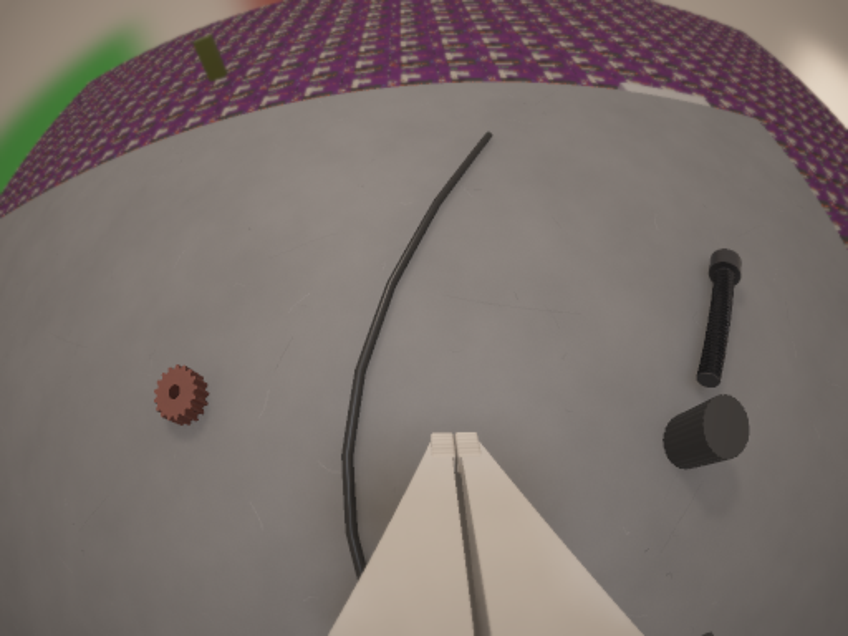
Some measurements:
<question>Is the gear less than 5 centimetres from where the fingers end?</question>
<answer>no</answer>
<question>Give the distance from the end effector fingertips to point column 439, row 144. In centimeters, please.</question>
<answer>16.9 centimetres in a straight line.</answer>
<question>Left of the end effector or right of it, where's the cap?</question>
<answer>Going by the photo, right.</answer>
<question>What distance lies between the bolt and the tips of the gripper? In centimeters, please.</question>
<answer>I'd put it at 13.2 centimetres.</answer>
